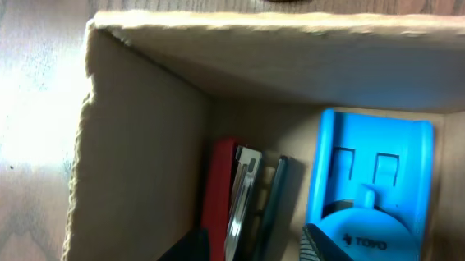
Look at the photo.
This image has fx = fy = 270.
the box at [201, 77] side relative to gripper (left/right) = left
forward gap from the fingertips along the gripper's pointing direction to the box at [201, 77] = 1.3 in
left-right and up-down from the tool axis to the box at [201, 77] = left 0.8 in and up 2.1 in
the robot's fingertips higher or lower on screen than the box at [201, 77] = lower
